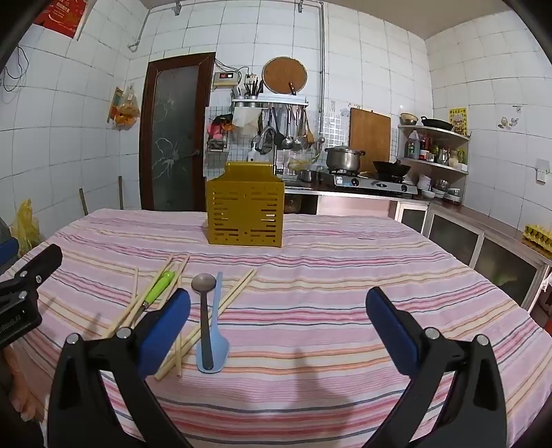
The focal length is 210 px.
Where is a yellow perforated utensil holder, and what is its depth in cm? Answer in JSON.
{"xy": [244, 198], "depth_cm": 40.2}
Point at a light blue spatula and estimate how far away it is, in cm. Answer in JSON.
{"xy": [219, 343], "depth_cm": 18.5}
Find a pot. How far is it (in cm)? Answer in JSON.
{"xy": [340, 158], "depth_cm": 132.3}
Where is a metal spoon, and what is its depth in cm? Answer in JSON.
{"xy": [204, 283], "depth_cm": 27.6}
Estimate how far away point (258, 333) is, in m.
0.206
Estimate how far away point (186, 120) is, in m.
1.511
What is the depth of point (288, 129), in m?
1.524
